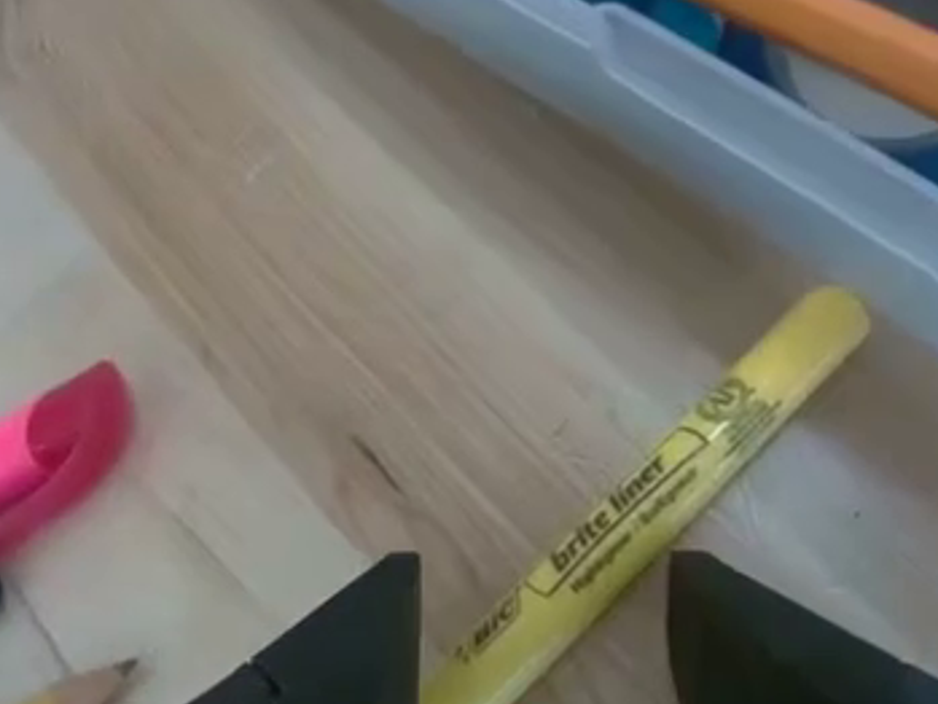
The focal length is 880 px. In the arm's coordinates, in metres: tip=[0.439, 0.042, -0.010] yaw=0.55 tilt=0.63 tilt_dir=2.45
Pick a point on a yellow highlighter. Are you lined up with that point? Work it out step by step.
Yellow highlighter: at (603, 554)
Where the gripper would land, going straight down: (548, 585)
Offset right in the image ≈ 0.007 m
Offset up in the image ≈ 0.004 m
Image right, in the arm's axes = (cos(yaw), sin(yaw)) = (cos(0.55), sin(0.55)) = (0.853, 0.523)
Image up, in the arm's axes = (-sin(yaw), cos(yaw)) = (-0.523, 0.853)
Move = offset right × image right + offset up × image up = 0.007 × (0.853, 0.523) + 0.004 × (-0.523, 0.853) = (0.004, 0.007) m
Target = tip + move = (0.439, 0.042) + (0.004, 0.007) = (0.443, 0.049) m
Length of the move = √(0.004² + 0.007²) = 0.008 m
Lined up (within 0.02 m)? 0.008 < 0.02, so yes
